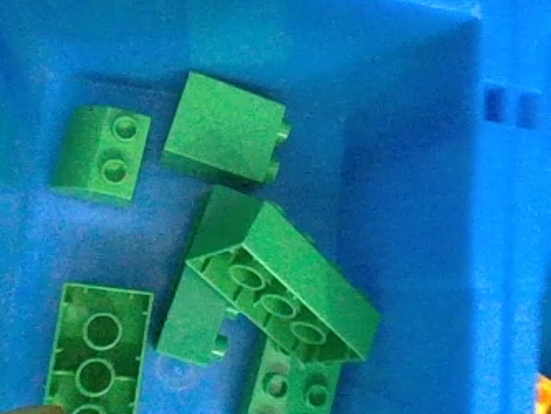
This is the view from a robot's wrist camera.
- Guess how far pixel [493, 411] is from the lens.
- 16.8 cm
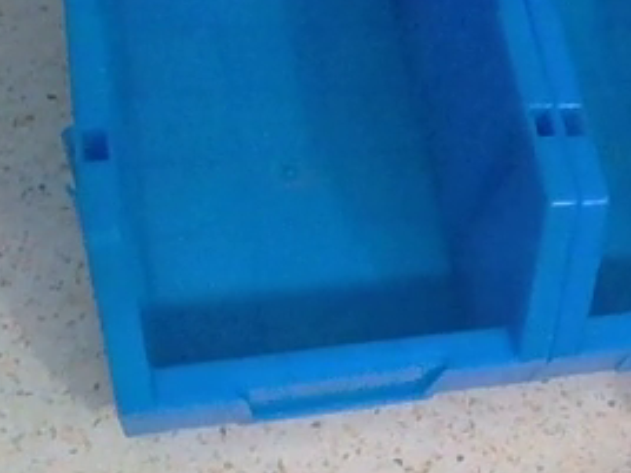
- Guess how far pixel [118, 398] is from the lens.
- 30.5 cm
